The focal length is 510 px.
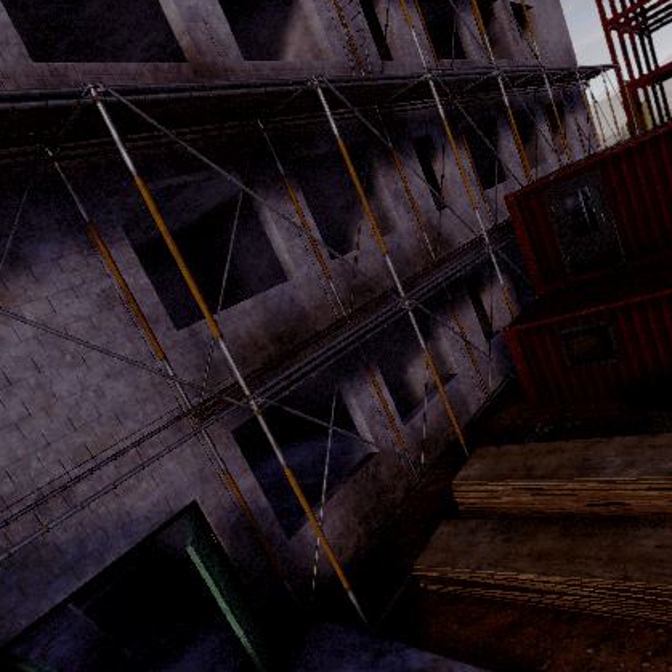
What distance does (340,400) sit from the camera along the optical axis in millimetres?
17332

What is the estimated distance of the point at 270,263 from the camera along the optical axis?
16.9 meters

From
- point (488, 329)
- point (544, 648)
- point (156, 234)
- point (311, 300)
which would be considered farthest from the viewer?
point (488, 329)

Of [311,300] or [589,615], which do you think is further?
[311,300]

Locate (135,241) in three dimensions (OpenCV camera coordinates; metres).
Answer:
(-5.59, -2.56, 15.02)

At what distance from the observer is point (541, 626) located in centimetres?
639

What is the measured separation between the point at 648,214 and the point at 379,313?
22.6 ft

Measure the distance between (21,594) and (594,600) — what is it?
6.97 metres

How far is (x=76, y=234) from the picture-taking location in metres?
7.41

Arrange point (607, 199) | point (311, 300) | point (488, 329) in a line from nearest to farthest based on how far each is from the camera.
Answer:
point (311, 300), point (607, 199), point (488, 329)

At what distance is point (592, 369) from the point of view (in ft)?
35.0

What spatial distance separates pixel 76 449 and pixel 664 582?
7.39m

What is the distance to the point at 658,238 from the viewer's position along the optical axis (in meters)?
11.3

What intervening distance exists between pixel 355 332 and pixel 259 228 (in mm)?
9125

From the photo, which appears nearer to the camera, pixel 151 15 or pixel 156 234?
pixel 151 15

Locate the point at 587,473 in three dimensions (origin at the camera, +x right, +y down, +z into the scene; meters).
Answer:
(3.77, 2.07, 7.33)

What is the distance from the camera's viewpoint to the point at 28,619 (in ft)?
19.2

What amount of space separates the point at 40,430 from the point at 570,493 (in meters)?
7.39

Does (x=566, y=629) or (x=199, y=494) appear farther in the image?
(x=199, y=494)

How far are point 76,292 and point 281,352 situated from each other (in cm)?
350

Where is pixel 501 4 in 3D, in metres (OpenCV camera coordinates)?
(6.37, -12.53, 20.90)

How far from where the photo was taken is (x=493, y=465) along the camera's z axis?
345 inches

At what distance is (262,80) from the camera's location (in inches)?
319
